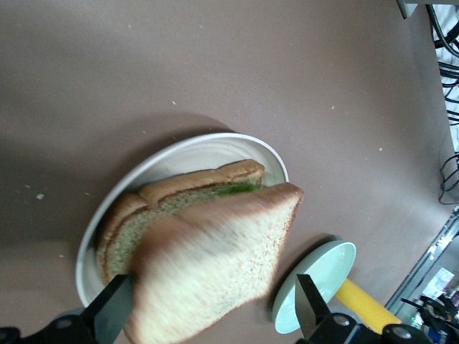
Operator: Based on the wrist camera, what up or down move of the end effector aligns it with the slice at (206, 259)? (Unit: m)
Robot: 0.011 m up.
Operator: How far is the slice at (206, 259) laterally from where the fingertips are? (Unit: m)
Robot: 0.005 m to the left.
